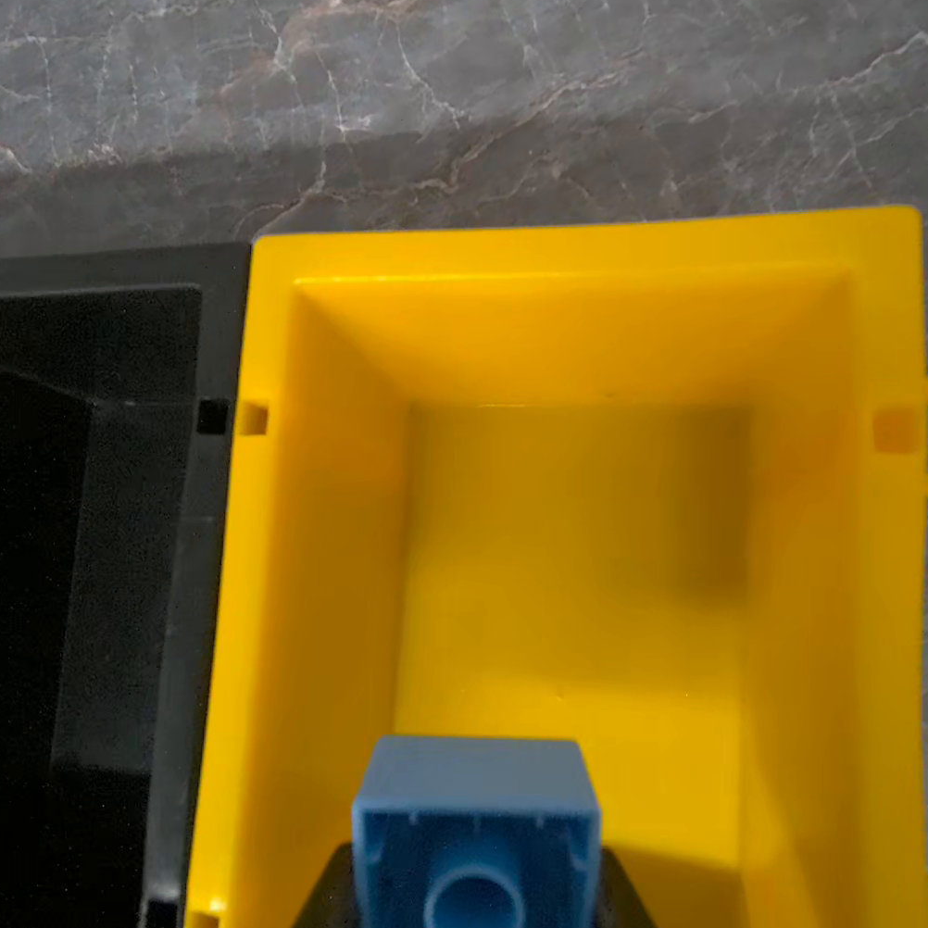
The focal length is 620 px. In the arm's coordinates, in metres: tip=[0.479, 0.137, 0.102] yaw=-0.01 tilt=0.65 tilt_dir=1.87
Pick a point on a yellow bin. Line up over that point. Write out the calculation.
Yellow bin: pixel (316, 541)
Spot straight below the gripper: (469, 873)
Error right in the image ≈ -0.039 m
Error up in the image ≈ 0.051 m
Image right, in the arm's axes = (cos(yaw), sin(yaw)) = (cos(-0.01), sin(-0.01)) = (1.000, -0.010)
Image up, in the arm's axes = (-sin(yaw), cos(yaw)) = (0.010, 1.000)
Move = error right * image right + error up * image up = -0.039 * (1.000, -0.010) + 0.051 * (0.010, 1.000) = (-0.038, 0.051) m
Target = tip + move = (0.479, 0.137) + (-0.038, 0.051) = (0.441, 0.188) m
Distance to move = sqrt((-0.038)^2 + 0.051^2) = 0.064 m
Lined up before moving (within 0.02 m)? 0.064 >= 0.02, so no
